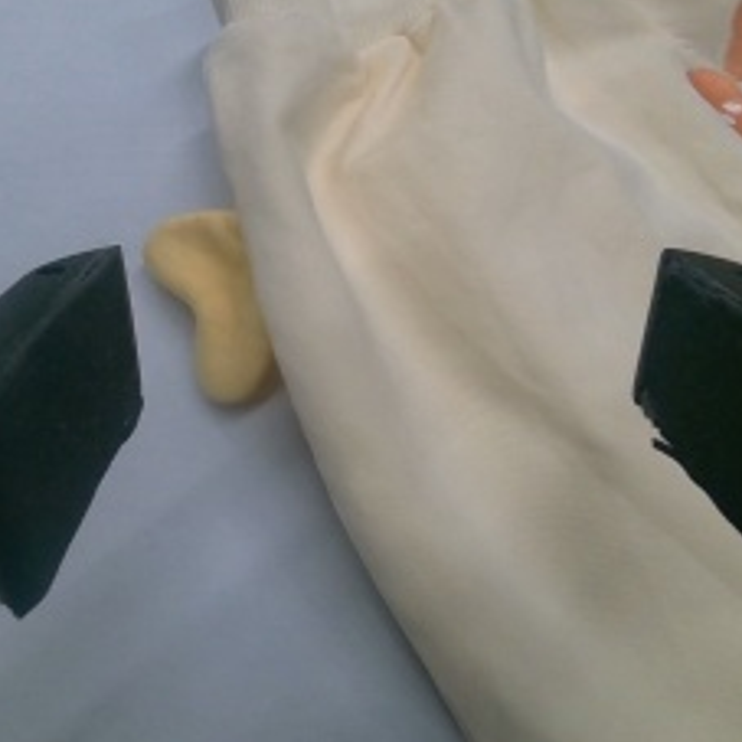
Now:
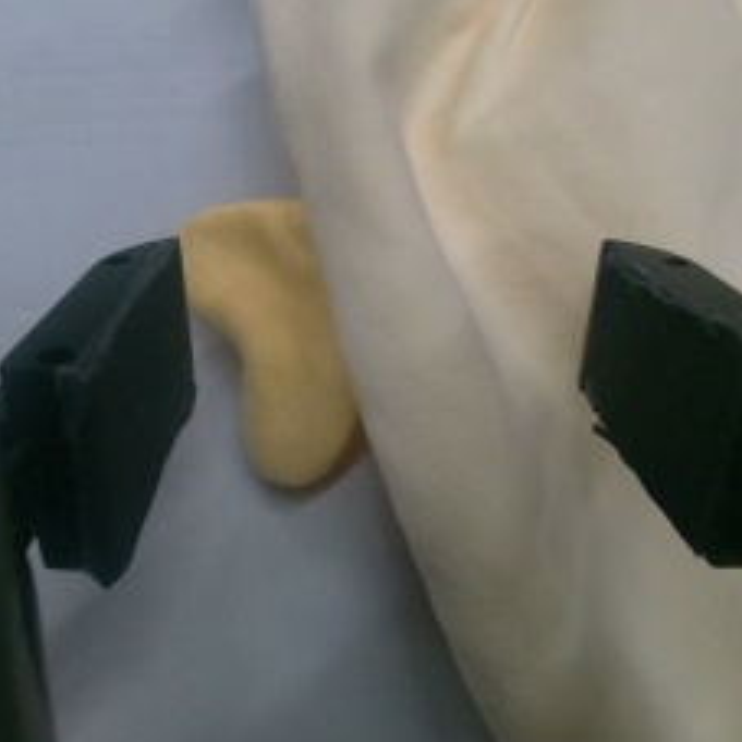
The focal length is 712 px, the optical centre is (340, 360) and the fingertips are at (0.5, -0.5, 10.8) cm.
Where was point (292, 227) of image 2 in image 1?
[230, 227]
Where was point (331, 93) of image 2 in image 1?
[253, 139]
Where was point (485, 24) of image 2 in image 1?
[370, 94]
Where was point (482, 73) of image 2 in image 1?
[364, 127]
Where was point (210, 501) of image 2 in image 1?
[172, 416]
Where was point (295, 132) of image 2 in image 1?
[231, 165]
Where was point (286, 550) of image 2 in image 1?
[226, 456]
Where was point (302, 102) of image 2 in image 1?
[235, 145]
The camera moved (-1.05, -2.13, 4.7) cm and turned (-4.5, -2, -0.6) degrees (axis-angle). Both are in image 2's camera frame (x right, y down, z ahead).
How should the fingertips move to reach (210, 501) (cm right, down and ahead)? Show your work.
Match in image 1: (172, 416)
Lens distortion: small
With the camera's turn undone = (172, 416) rotated by (4.5, 2, 0.6) degrees = (198, 358)
Parallax in y = 358 - 501 = -143 px
Pixels from centre = 358 - 360 = -2 px
Depth = (focal length × move down - pixels from centre × move ahead) / parallax = (712 × (-2.13) - (-2) × 4.7) / (-143) = (-1516.56 - (-9.4)) / (-143) = -1507.16 / (-143) = 10.5 cm
Right of the camera = (x - centre x) × depth / focal length = (210 - 340) × 10.5 / 712 = -1.9 cm
Down from the camera = (y - centre y) × depth / focal length = (501 - 360) × 10.5 / 712 = 2.1 cm
From the fingertips = (right, down, depth) - fingertips = (-1.9, 2.1, 10.5) - (0.5, -0.5, 10.8) = (-2.4, 2.6, -0.3) cm
Between the fingers? no
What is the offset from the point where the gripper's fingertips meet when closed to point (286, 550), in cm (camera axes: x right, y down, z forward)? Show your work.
Match in image 1: (226, 456)
Lens distortion: small
With the camera's turn undone = (226, 456) rotated by (4.5, 2, 0.6) degrees = (251, 398)
Parallax in y = 398 - 550 = -152 px
Pixels from centre = 398 - 360 = 38 px
Depth = (focal length × move down - pixels from centre × move ahead) / parallax = (712 × (-2.13) - 38 × 4.7) / (-152) = (-1516.56 - 178.6) / (-152) = -1695.16 / (-152) = 11.2 cm
Right of the camera = (x - centre x) × depth / focal length = (286 - 340) × 11.2 / 712 = -0.8 cm
Down from the camera = (y - centre y) × depth / focal length = (550 - 360) × 11.2 / 712 = 3.0 cm
From the fingertips = (right, down, depth) - fingertips = (-0.8, 3.0, 11.2) - (0.5, -0.5, 10.8) = (-1.3, 3.5, 0.4) cm
Between the fingers? no
